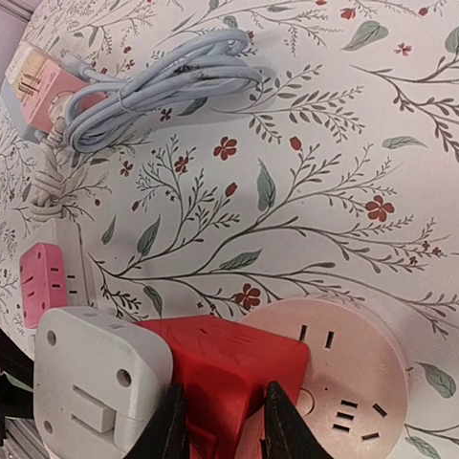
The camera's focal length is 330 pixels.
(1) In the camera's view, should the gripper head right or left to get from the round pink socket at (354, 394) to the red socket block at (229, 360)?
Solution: left
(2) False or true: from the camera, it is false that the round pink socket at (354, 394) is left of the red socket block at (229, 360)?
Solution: true
